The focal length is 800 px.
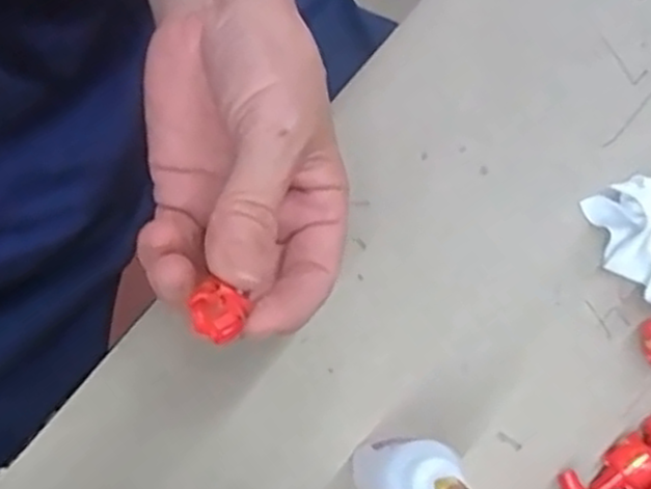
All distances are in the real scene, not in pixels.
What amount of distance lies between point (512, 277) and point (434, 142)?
0.203ft

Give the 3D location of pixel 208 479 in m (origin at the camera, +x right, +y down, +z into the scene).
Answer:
(-0.043, 0.086, 0.296)

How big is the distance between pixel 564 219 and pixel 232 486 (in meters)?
0.164

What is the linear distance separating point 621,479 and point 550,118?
14.1 cm

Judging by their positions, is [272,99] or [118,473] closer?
[272,99]

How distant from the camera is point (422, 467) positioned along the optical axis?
0.784 ft

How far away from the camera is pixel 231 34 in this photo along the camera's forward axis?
255mm

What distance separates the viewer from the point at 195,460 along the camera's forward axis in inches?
11.70

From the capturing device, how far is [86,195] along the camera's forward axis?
0.406 m

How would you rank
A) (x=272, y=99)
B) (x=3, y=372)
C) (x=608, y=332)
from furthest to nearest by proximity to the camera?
(x=3, y=372)
(x=608, y=332)
(x=272, y=99)

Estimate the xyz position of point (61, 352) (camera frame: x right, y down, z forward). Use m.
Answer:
(-0.161, 0.066, 0.491)

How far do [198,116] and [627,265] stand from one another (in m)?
0.172

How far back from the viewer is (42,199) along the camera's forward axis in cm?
39.2

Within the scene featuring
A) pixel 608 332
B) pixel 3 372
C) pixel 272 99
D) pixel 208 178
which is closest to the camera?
pixel 272 99

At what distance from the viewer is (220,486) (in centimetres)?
29.5

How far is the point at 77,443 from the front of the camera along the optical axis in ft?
0.968

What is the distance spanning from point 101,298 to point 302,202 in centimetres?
26.1

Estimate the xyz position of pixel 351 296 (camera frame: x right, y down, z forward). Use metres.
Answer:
(0.010, 0.020, 0.307)

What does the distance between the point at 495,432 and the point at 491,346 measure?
1.26 inches

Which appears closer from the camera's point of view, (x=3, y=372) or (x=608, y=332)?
(x=608, y=332)

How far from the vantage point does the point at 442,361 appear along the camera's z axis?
1.005ft

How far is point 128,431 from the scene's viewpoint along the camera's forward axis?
0.976ft

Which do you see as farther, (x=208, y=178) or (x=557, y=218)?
(x=557, y=218)
